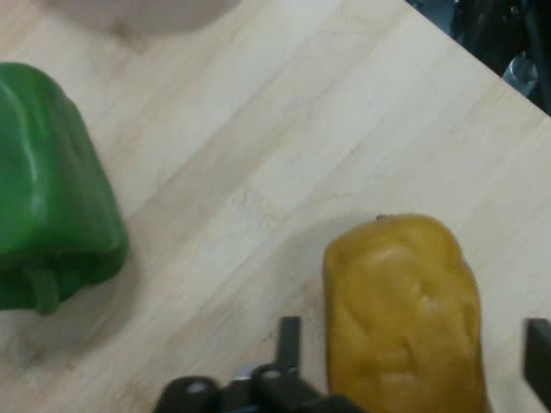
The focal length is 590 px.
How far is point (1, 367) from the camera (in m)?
0.24
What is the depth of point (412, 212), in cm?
24.5
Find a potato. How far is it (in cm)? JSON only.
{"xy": [405, 316], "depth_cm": 18.2}
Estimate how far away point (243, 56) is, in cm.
26.2
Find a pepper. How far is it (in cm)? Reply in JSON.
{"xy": [48, 209], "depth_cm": 19.3}
